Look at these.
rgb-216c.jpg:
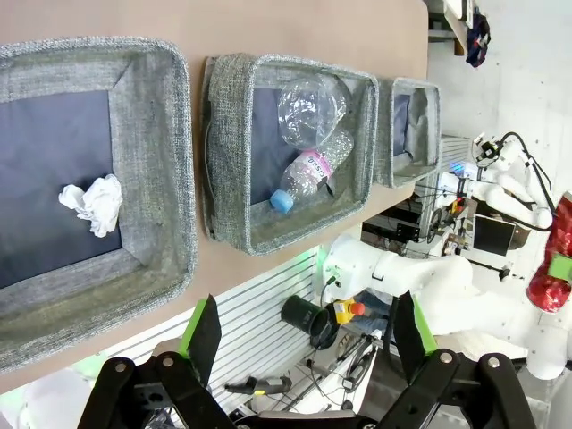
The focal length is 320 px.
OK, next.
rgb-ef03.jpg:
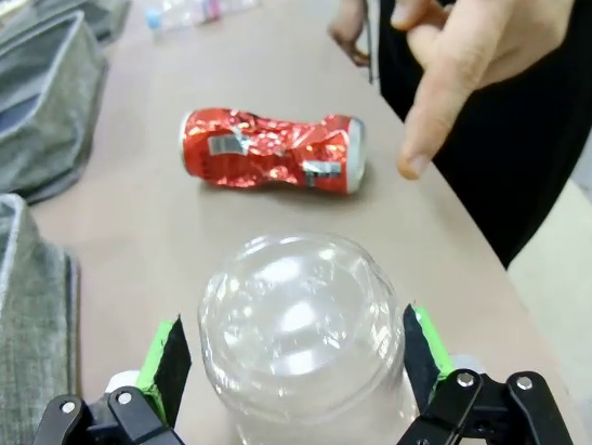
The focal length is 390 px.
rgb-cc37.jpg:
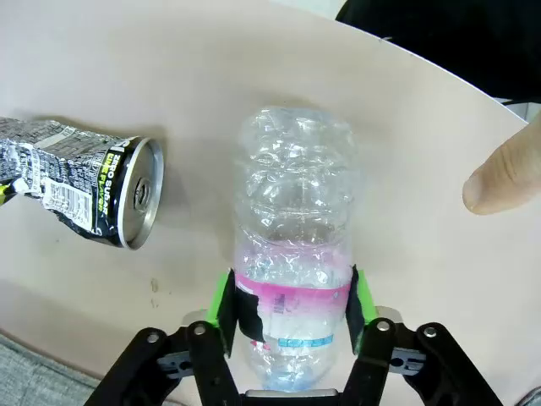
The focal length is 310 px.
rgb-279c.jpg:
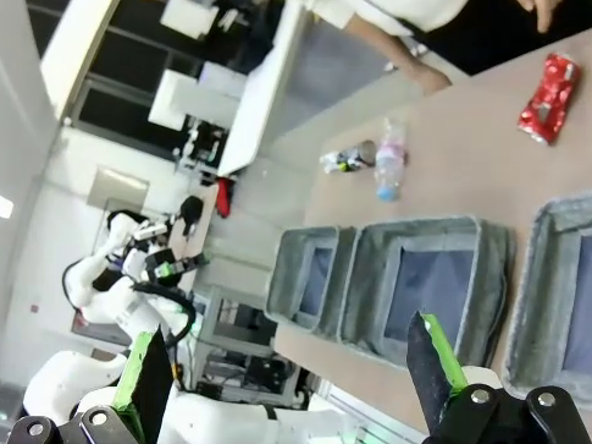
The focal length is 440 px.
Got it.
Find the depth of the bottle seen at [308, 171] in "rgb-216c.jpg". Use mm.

451 mm

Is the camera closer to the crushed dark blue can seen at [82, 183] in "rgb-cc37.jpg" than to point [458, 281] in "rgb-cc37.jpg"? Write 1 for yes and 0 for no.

1

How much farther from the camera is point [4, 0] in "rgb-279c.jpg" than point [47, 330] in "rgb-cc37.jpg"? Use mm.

2183 mm

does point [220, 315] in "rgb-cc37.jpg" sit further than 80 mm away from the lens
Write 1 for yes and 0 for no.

1

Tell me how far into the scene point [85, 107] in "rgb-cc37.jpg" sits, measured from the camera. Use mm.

139 mm

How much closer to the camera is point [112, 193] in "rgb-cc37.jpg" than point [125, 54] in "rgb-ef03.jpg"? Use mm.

397 mm

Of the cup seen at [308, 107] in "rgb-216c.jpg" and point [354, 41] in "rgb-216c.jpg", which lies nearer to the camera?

the cup seen at [308, 107] in "rgb-216c.jpg"

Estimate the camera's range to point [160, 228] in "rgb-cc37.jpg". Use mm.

161 mm

